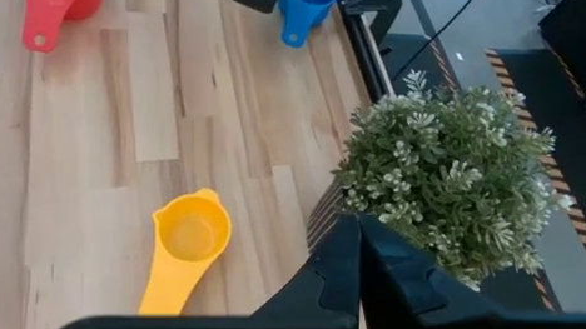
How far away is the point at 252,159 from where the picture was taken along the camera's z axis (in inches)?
18.11

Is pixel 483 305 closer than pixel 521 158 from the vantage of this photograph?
Yes

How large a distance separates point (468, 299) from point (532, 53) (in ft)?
8.422

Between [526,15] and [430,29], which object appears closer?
[430,29]

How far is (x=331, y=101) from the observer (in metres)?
0.526

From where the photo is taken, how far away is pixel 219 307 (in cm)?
38.3

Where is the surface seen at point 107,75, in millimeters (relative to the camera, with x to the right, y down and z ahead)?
(-203, -98, 461)

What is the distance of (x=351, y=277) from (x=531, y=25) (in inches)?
109.34

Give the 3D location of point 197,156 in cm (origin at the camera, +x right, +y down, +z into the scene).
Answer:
(-10.1, -0.8, 44.5)

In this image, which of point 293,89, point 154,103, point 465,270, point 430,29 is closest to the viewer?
point 465,270

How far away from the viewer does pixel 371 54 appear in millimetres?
569

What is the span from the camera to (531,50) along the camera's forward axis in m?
2.182

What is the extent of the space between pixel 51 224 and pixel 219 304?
167 millimetres

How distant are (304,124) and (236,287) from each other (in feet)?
0.684

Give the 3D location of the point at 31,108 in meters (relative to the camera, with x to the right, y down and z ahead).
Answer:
(-0.260, -0.057, 0.423)

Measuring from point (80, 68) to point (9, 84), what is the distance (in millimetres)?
67

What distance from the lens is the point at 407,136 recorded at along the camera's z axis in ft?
0.880

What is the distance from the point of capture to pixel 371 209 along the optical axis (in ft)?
0.941

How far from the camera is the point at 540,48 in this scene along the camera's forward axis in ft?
7.302

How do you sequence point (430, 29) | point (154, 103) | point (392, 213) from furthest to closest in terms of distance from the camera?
point (430, 29), point (154, 103), point (392, 213)

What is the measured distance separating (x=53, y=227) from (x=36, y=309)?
7.0cm

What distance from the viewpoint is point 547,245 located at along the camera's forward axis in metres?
1.580

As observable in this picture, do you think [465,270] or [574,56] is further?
[574,56]
